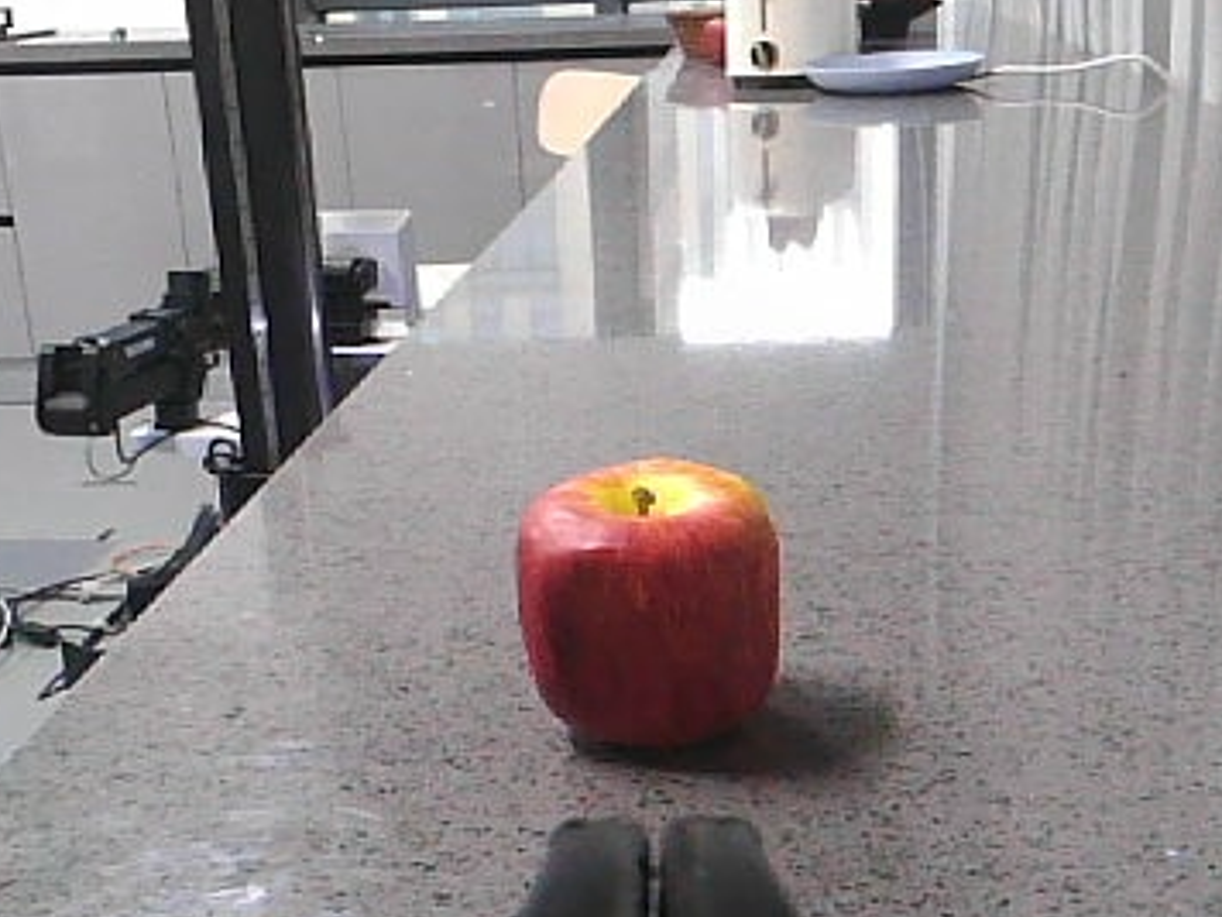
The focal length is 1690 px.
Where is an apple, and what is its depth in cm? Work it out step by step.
Pixel: (647, 602)
Edges: (648, 458), (648, 750)
Apparent size = 750 - 458 = 292 px
True size ~ 7.6 cm
Distance = focal length * true size / apparent size = 1690 * 7.6 / 292 = 44.0 cm
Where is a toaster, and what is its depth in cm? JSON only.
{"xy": [794, 8], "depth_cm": 216.5}
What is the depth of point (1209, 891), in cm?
36.3
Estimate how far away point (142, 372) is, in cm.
234.3
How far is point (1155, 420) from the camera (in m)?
0.71
